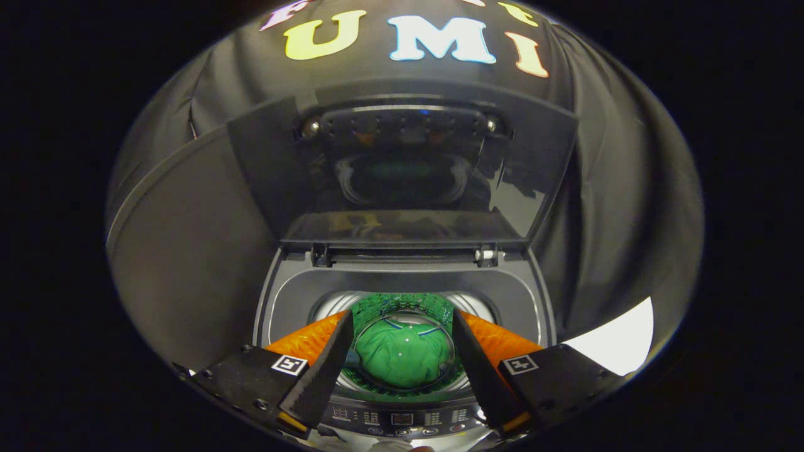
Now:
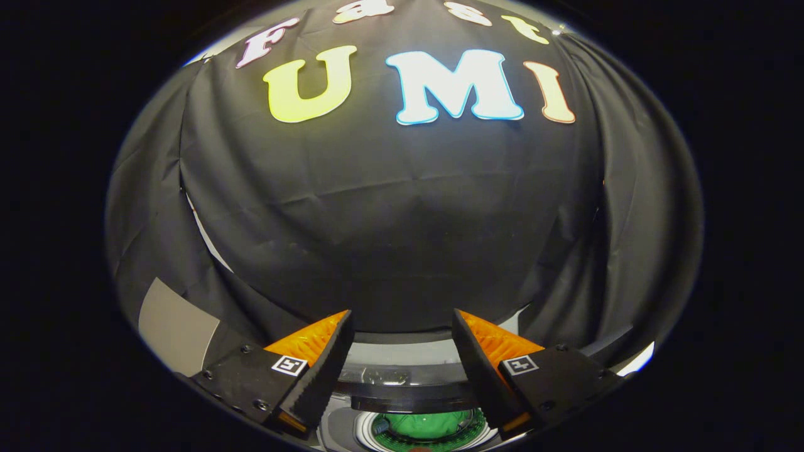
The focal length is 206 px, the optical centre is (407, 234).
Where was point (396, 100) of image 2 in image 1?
[391, 45]
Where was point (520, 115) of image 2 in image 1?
[492, 61]
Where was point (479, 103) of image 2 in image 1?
[459, 50]
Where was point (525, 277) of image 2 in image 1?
hidden
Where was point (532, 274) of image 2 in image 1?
hidden
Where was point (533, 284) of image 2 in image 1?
hidden
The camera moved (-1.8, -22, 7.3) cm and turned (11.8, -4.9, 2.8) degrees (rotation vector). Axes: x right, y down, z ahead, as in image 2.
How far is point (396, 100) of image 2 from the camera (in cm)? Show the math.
In image 1: (391, 45)
Lens distortion: too large to triangulate
Depth by eye ≈ 45.1 cm
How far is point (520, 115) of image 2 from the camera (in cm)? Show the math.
In image 1: (492, 61)
Lens distortion: too large to triangulate
Depth by eye ≈ 43.6 cm
